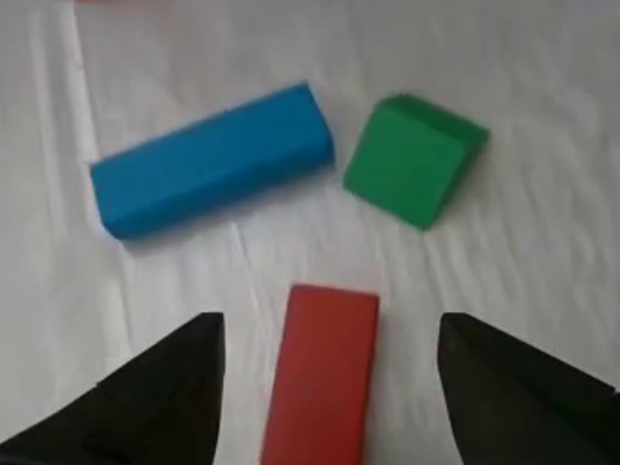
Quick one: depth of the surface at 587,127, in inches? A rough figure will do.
8
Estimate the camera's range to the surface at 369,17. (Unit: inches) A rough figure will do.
9
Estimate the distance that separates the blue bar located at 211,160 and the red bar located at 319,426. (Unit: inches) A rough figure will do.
3
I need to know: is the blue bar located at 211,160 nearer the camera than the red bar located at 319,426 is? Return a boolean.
False
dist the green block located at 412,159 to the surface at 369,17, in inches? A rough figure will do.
3
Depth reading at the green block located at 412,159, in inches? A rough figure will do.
7
